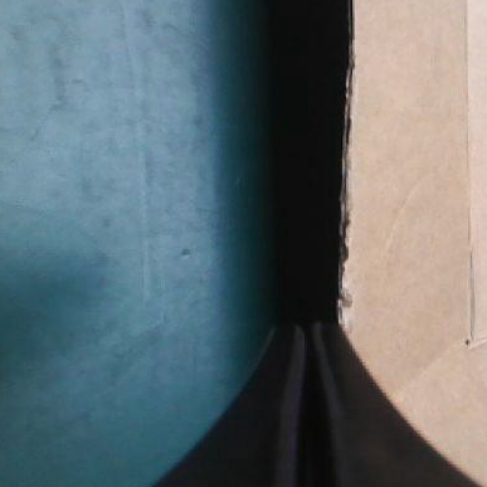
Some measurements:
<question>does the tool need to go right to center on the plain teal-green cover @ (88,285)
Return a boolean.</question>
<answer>False</answer>
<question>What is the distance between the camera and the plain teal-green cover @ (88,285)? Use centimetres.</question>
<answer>About 16.8 centimeters</answer>
